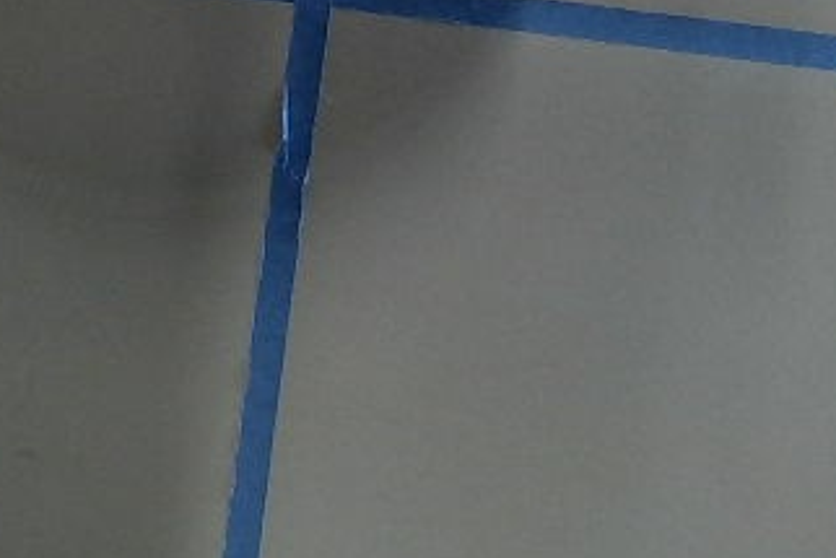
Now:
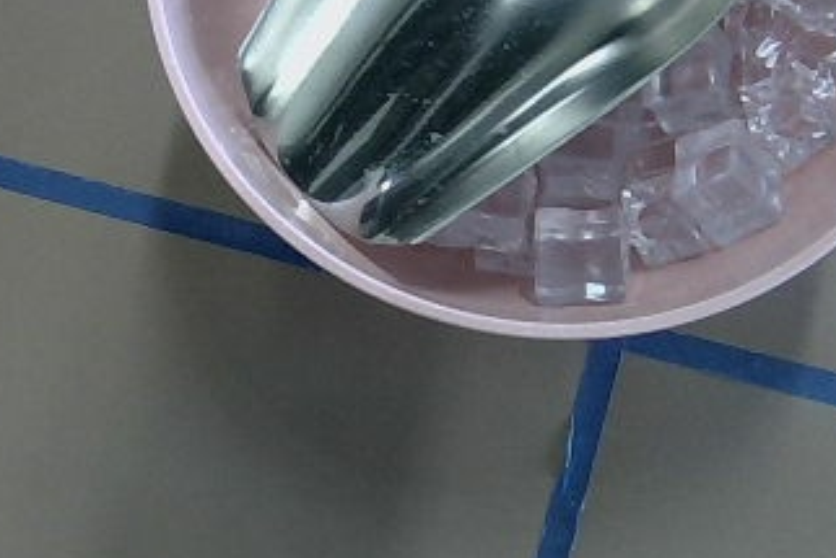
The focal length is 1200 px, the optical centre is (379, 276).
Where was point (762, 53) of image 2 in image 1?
out of view
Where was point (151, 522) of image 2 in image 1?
out of view
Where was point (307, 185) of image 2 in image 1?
out of view
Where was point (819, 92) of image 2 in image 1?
out of view
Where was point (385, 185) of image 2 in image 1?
out of view
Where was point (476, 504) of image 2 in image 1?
[192, 193]
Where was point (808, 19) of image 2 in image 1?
out of view
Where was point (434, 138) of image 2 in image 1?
out of view
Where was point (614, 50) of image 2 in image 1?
out of view
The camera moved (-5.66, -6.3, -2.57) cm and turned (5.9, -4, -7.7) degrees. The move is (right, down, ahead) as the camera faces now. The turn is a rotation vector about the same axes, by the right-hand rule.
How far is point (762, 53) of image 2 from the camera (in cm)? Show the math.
In image 1: out of view, so can't triangulate
Depth ≈ 32.9 cm
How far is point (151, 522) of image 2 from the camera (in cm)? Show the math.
In image 1: out of view, so can't triangulate
Depth ≈ 36.8 cm
